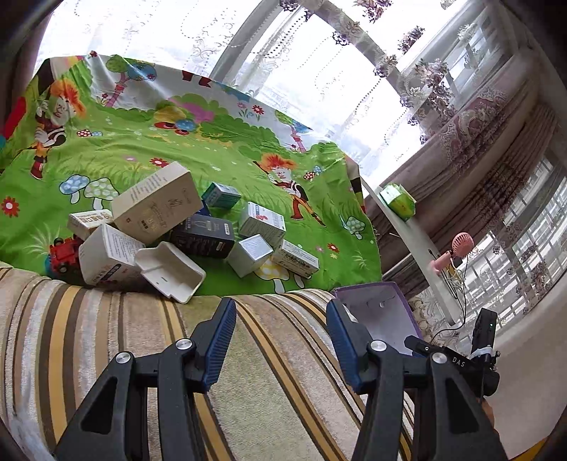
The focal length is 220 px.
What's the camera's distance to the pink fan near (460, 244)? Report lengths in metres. 0.560 m
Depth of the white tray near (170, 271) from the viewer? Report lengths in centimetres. 21.3 cm
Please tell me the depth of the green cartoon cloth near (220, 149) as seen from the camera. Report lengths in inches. 19.7 in
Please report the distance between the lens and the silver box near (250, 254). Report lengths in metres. 0.271 m
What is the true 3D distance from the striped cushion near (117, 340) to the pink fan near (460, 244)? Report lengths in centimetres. 86.0 cm
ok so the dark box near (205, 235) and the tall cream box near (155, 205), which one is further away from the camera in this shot The dark box
